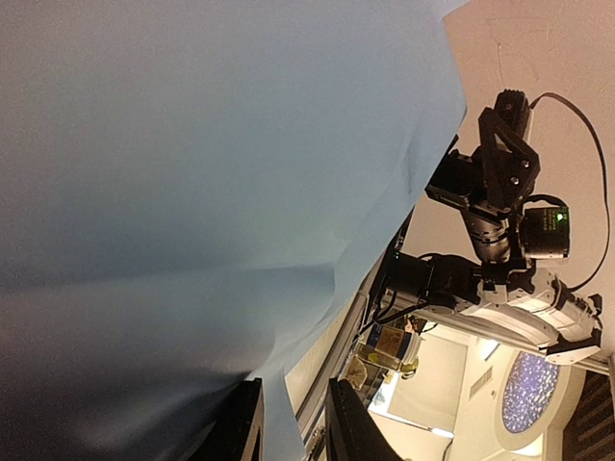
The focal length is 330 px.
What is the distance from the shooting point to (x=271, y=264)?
100 millimetres

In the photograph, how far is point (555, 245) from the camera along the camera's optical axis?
0.268m

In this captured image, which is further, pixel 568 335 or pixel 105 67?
pixel 568 335

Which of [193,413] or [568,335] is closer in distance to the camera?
[193,413]

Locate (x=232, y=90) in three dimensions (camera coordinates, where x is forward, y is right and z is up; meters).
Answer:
(0.067, -0.017, 0.031)

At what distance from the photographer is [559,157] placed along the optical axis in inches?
17.89

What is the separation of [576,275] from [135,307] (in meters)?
0.805

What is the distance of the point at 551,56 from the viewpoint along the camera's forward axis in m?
0.372

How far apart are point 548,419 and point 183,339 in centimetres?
336.1

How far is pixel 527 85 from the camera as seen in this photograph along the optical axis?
0.417 meters

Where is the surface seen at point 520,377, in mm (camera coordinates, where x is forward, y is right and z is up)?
(2893, 2388, -1651)

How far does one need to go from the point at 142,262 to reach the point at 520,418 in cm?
379.3

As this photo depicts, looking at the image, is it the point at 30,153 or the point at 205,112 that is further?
the point at 205,112

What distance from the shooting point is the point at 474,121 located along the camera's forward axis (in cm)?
49.3

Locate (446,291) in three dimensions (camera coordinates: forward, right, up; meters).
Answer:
(0.446, 0.203, -0.089)

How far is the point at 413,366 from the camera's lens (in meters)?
0.838

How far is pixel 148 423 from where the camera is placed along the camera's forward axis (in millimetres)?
64

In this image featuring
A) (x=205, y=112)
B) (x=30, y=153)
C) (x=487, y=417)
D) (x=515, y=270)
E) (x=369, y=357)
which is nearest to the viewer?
(x=30, y=153)

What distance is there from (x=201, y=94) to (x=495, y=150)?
233mm

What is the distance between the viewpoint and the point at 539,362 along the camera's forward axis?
263.7cm

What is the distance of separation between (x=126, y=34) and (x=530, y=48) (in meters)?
0.574

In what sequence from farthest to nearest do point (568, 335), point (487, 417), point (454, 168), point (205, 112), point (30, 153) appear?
point (487, 417), point (568, 335), point (454, 168), point (205, 112), point (30, 153)

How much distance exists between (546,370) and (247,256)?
362.4cm
